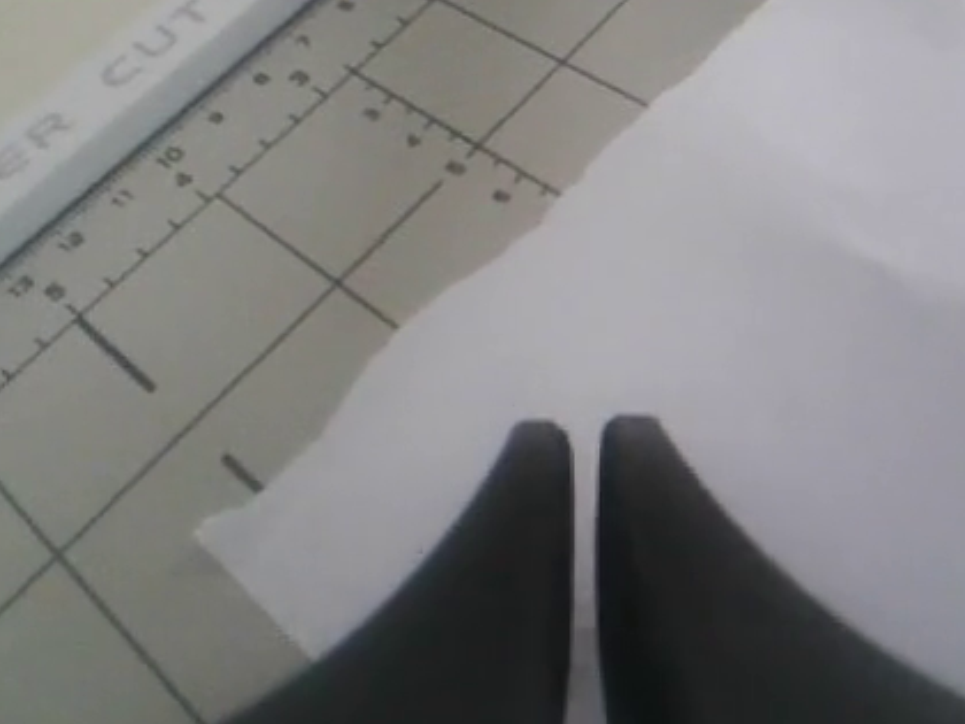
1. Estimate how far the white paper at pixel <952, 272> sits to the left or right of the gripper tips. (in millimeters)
right 49 millimeters
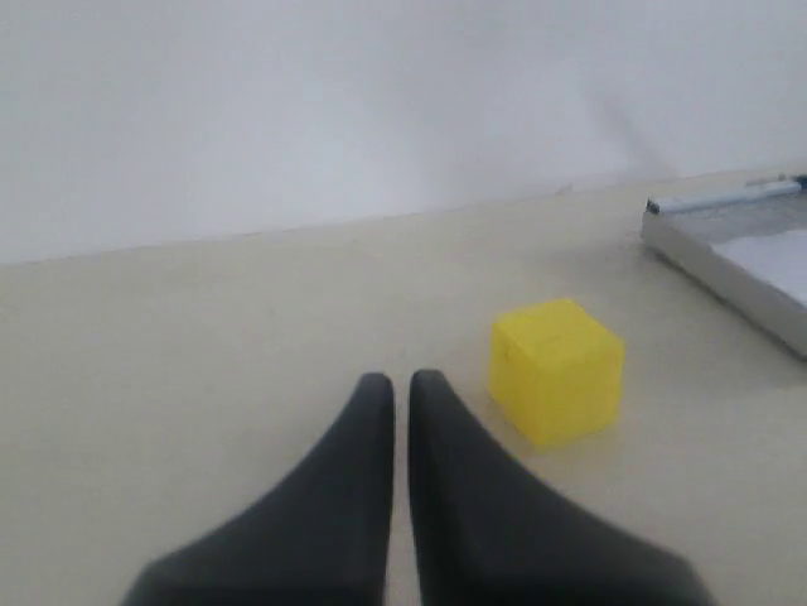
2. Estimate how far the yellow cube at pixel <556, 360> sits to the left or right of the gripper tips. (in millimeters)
right 102 millimeters
